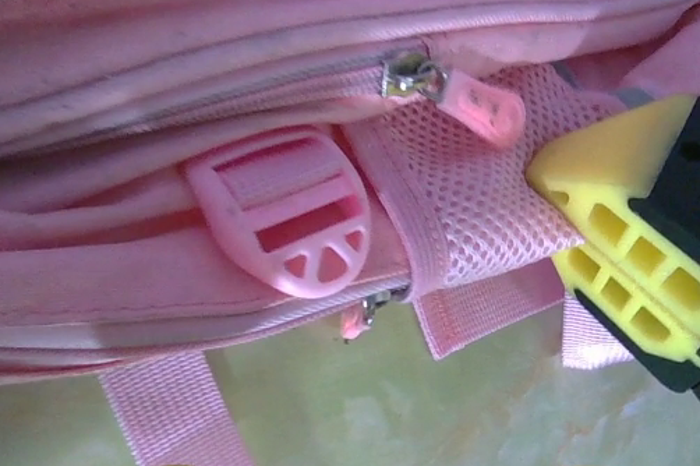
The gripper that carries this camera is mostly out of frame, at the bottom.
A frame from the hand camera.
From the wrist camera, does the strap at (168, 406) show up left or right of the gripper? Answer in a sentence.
Relative to the gripper, the strap at (168, 406) is on the left.

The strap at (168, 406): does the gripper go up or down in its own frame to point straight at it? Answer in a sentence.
In gripper coordinates, the vertical direction toward the strap at (168, 406) is down.

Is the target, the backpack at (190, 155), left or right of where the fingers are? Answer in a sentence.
The side of the gripper that the backpack at (190, 155) is on is the left.

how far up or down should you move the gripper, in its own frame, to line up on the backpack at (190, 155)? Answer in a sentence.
Looking through the wrist camera, the vertical separation between the gripper's forward line and the backpack at (190, 155) is 1.7 in up.

